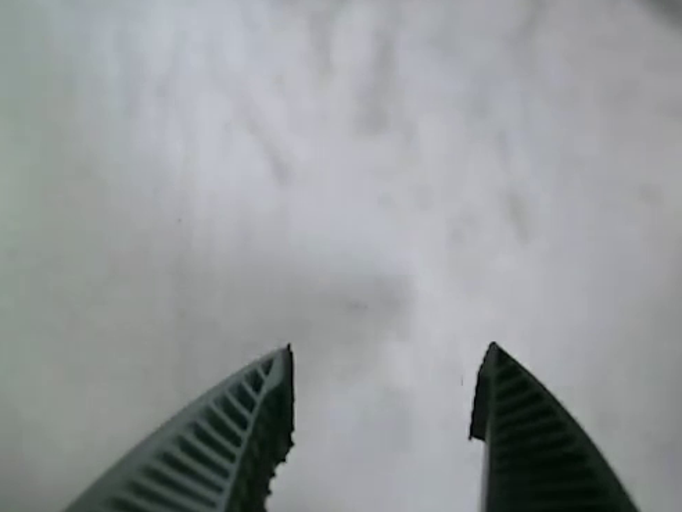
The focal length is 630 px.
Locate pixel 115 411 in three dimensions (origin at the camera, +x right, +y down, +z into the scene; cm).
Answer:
(-5.2, 3.6, 14.6)

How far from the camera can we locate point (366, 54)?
0.436ft

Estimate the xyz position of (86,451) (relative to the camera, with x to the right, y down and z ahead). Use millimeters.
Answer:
(-60, 46, 148)

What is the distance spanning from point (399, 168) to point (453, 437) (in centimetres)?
6.0

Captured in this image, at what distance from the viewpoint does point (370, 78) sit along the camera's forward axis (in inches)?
5.25

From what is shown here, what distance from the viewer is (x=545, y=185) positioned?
13.3 centimetres

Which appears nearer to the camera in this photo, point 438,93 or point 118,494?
point 118,494

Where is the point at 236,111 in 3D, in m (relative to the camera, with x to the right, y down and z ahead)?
(-0.023, -0.031, 0.136)

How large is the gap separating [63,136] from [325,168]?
60 millimetres

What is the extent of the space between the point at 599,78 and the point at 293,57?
6.3 centimetres

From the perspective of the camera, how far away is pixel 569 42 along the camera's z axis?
13.0 centimetres

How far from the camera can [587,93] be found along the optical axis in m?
0.131

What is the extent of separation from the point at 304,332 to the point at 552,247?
56 mm

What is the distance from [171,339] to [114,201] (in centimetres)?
3.4

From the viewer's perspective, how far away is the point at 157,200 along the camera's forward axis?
14.0cm

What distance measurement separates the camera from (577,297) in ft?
0.444

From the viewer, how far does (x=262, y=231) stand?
5.45 inches

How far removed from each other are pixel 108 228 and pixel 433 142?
0.075 meters

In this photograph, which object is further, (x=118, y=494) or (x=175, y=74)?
(x=175, y=74)

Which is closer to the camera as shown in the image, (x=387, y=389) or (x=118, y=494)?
(x=118, y=494)

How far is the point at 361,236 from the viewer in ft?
0.449
